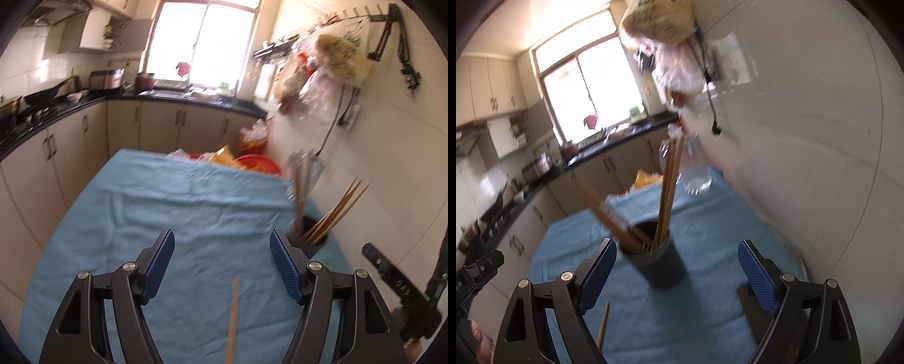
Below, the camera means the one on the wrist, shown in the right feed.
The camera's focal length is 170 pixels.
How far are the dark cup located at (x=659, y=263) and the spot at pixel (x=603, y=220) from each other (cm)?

10.2 centimeters.

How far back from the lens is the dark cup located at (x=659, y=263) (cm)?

22.0 centimeters.

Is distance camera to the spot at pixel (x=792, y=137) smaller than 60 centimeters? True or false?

True.

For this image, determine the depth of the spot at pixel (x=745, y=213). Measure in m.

0.348 meters.

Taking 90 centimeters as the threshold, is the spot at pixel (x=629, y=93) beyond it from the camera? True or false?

True.

